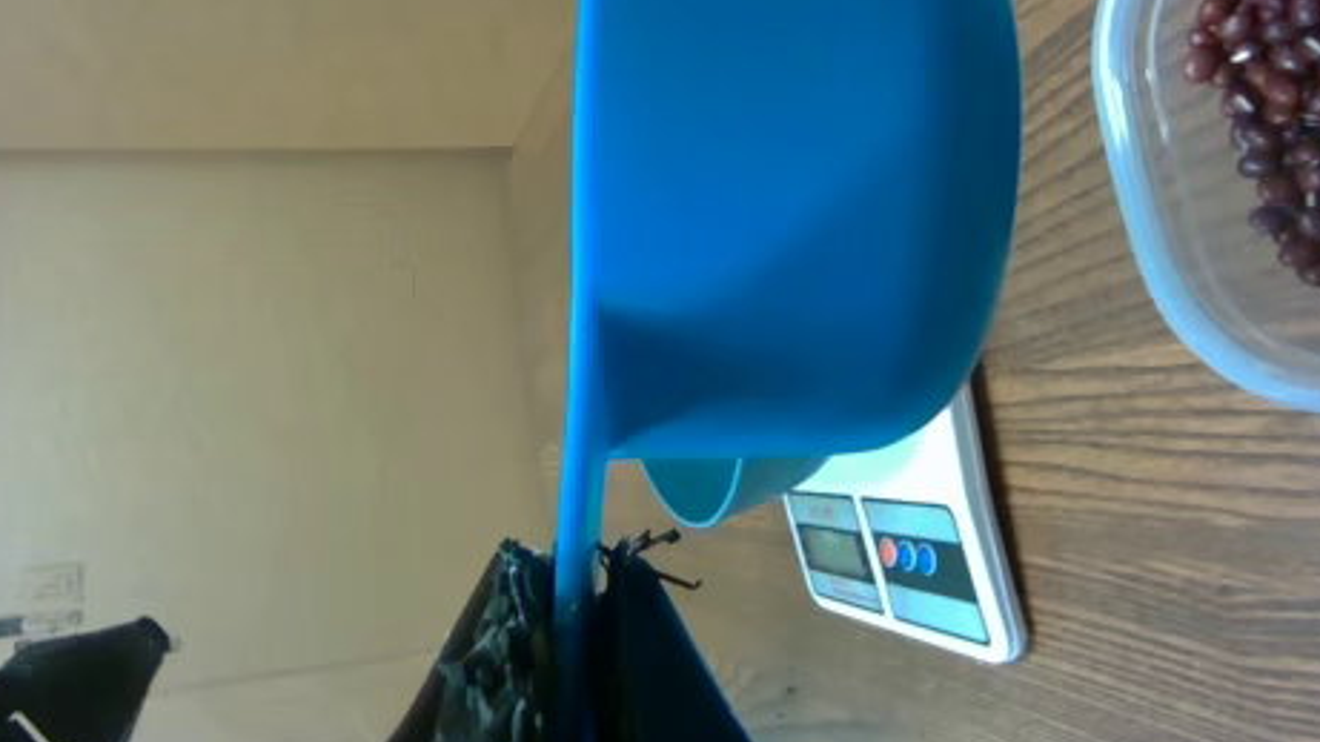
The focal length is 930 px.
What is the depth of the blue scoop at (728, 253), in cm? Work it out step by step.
Real span ≈ 4.4 cm
Opposite edges: (575, 247), (1004, 265)
Span in the image = √((1004 - 575)² + (265 - 247)²) = 429 px
Distance = focal length × real span / span in the image = 930 × 4.4 / 429 = 9.5 cm
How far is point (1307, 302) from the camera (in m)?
0.20
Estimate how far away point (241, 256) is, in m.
1.08
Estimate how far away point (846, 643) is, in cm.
48.2
